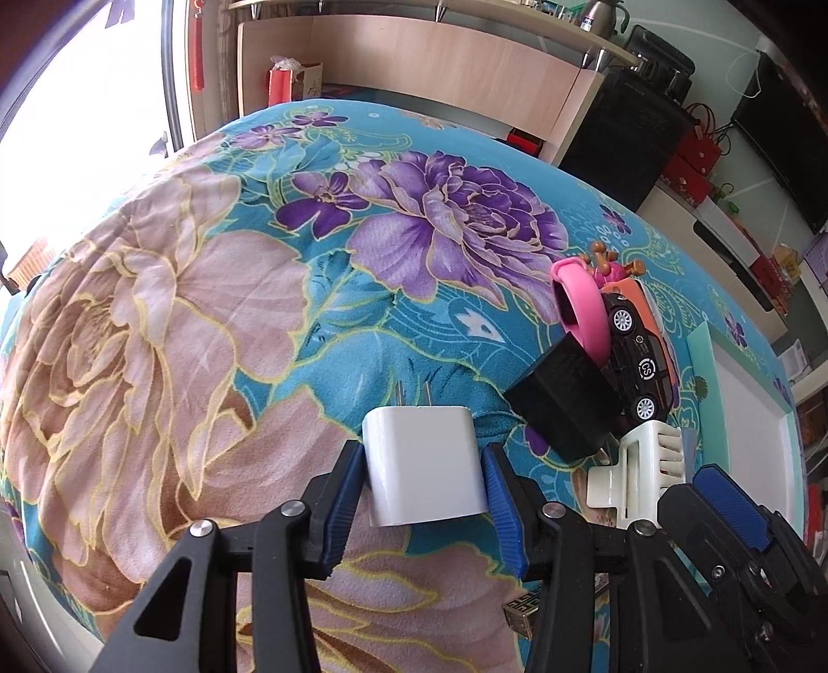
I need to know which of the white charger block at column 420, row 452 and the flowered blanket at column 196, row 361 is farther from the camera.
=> flowered blanket
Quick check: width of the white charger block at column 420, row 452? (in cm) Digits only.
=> 3.9
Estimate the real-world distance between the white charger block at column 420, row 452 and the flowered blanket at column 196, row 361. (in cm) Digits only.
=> 11.6
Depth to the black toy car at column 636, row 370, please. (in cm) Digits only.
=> 12.2
